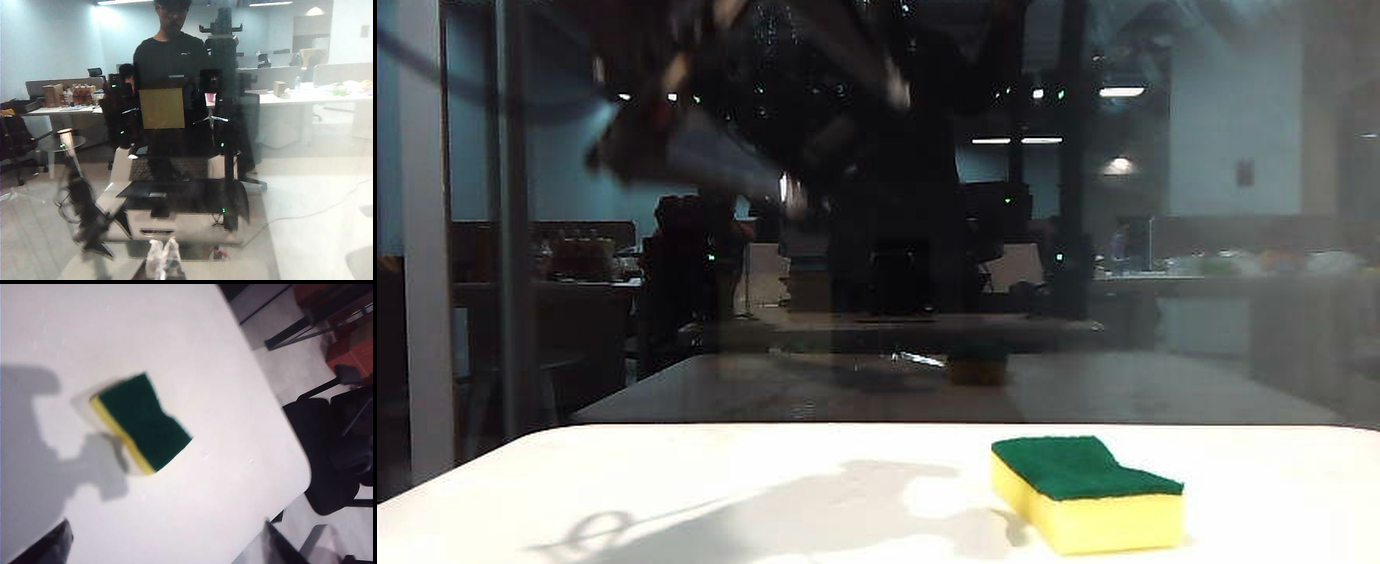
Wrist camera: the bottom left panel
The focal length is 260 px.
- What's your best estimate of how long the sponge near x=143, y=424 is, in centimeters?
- Best guess, 10.3 centimeters.
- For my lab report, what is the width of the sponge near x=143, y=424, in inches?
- 2.4 inches or so.
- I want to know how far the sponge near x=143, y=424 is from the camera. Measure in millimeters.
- Close to 295 millimeters.
